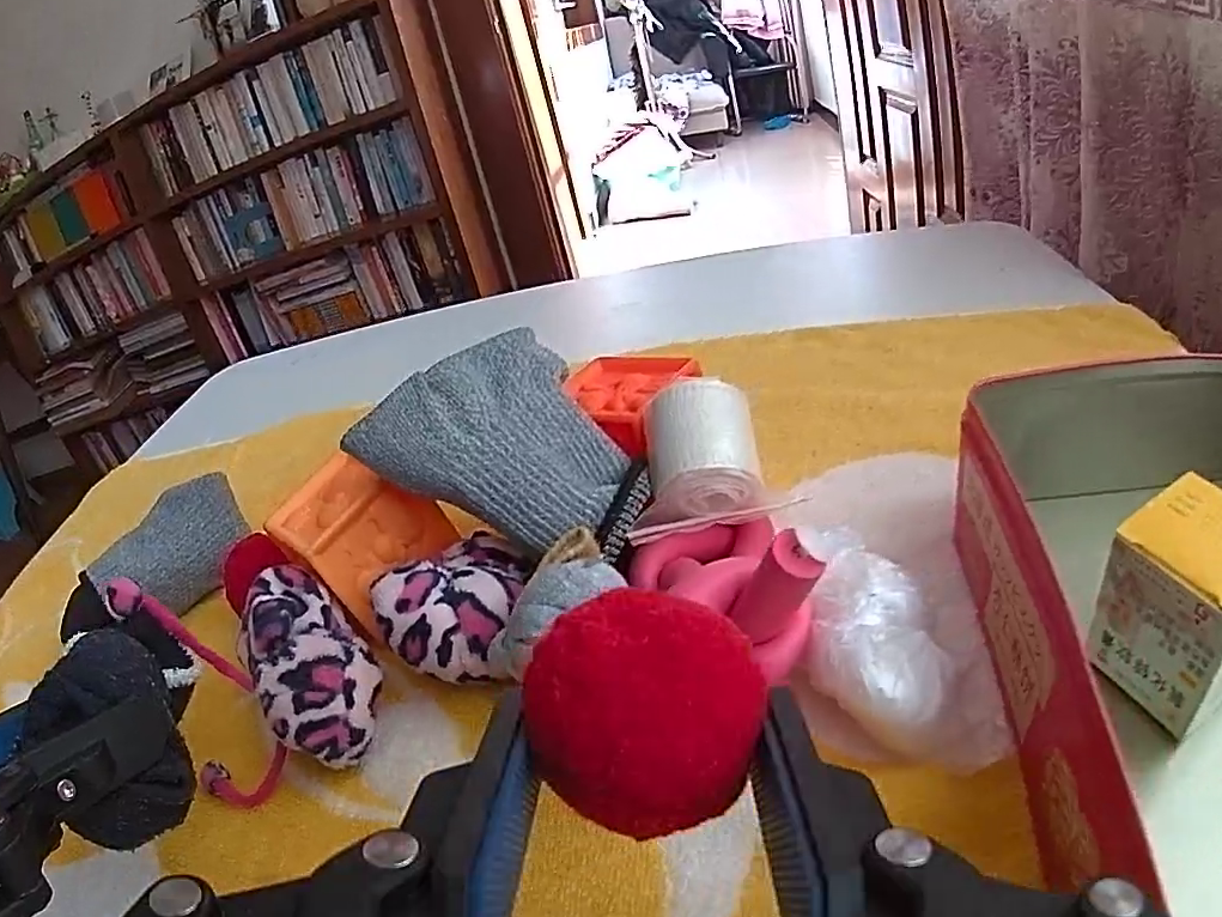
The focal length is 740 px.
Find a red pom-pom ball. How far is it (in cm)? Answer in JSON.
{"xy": [643, 708], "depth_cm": 10.5}
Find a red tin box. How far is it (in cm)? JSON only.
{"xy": [1017, 651], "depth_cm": 18.1}
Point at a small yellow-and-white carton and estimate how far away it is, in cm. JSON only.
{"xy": [1197, 603], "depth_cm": 14.3}
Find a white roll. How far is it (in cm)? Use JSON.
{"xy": [700, 430], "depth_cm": 24.9}
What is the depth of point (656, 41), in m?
3.743
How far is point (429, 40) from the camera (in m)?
1.321
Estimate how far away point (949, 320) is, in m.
0.401
